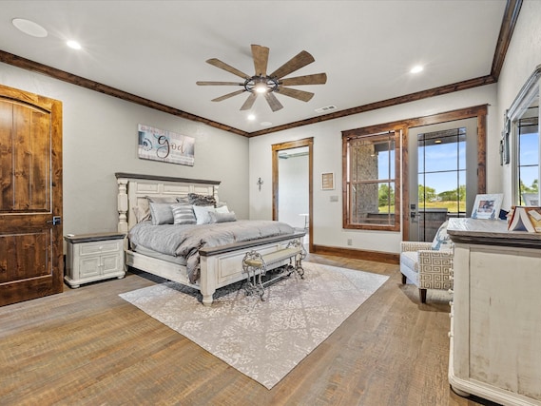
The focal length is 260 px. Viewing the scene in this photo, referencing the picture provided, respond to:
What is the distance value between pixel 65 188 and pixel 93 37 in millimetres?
2030

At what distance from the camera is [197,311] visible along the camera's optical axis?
264 cm

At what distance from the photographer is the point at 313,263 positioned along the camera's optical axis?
4.75 meters

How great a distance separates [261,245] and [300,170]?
6693 mm

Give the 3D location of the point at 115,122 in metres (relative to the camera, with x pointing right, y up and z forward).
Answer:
(-2.55, 1.33, 4.16)

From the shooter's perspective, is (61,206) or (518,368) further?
(61,206)

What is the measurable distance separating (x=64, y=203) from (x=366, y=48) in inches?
175

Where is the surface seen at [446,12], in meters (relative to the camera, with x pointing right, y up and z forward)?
(1.66, 1.81, 2.59)

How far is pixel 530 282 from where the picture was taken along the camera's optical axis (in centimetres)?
139

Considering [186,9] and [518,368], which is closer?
[518,368]

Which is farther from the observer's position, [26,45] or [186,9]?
[26,45]

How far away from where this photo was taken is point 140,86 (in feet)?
13.1

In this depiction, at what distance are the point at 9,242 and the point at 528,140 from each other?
5.08 meters

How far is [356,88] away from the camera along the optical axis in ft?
14.1

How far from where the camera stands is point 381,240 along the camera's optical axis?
4905 mm

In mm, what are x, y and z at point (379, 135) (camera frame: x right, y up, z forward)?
(2026, 1263, 5015)

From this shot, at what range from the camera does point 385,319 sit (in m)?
2.56

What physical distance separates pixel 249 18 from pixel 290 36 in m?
0.52

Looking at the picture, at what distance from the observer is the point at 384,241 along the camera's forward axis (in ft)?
16.0

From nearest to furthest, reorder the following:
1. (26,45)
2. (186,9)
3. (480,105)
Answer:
(186,9) → (26,45) → (480,105)

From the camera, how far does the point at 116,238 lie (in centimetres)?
368

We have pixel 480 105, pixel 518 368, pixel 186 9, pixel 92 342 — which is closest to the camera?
pixel 518 368

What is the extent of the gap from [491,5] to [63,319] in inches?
194
